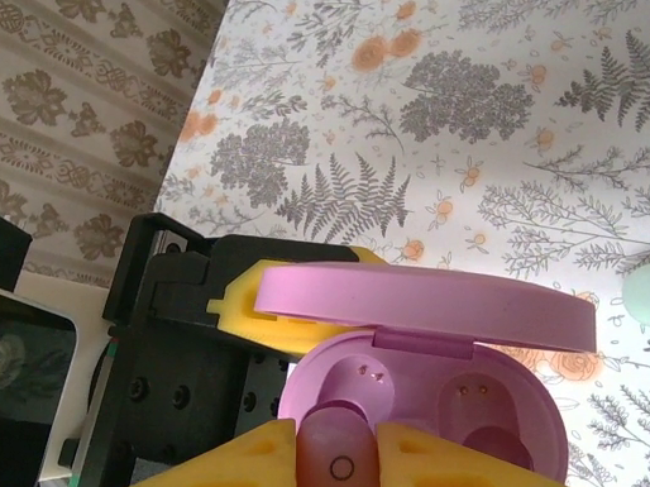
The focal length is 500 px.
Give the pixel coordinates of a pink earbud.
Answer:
(340, 467)

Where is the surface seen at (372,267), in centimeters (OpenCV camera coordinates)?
(0.7, 0.4, 7.8)

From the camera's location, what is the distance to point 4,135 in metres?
0.591

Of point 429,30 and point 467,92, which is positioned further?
point 429,30

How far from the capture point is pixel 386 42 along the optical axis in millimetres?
508

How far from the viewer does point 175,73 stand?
2.419ft

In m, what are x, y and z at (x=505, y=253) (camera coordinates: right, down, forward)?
(0.140, 0.008, 0.380)

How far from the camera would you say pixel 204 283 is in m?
0.131

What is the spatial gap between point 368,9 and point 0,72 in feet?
1.404

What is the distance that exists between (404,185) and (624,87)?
184 mm

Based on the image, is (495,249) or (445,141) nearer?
(495,249)

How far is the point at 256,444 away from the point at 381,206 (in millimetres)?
390

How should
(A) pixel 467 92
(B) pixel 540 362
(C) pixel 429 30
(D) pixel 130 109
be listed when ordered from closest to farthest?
(B) pixel 540 362 → (A) pixel 467 92 → (C) pixel 429 30 → (D) pixel 130 109

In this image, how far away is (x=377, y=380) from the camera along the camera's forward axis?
0.105m

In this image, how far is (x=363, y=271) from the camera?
7.5cm

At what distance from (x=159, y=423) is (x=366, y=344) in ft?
0.221

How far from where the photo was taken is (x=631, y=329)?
0.319 meters

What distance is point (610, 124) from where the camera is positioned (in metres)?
0.361
